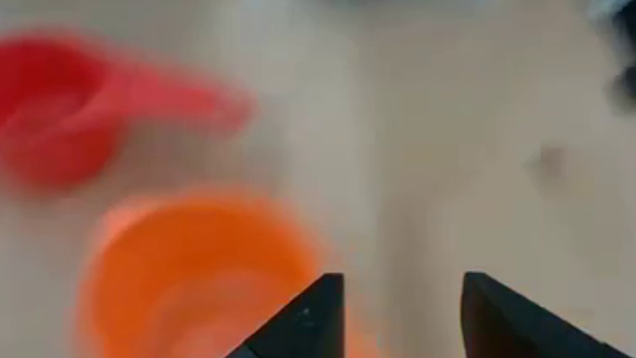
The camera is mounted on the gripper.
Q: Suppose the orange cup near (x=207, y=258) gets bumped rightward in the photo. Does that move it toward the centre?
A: Yes
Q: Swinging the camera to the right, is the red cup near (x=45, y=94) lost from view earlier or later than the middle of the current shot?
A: Earlier
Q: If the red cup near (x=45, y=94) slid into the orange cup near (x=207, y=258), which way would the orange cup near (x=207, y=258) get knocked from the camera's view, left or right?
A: Right
